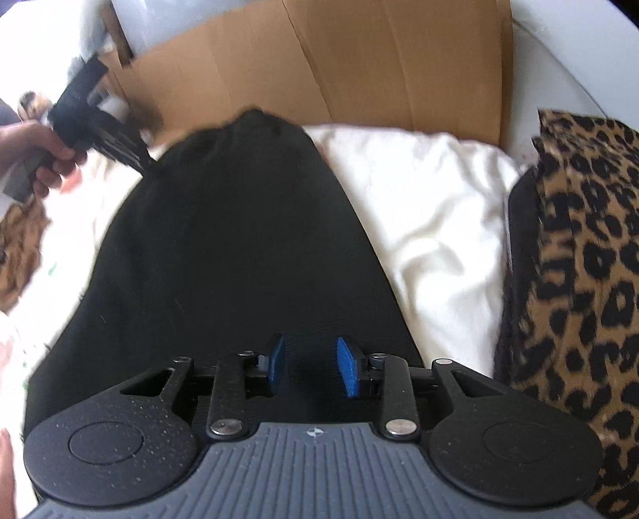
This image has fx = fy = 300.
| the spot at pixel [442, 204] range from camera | 8.5 inches |
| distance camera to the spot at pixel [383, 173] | 10.3 inches |
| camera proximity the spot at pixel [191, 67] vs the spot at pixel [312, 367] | The spot at pixel [312, 367] |
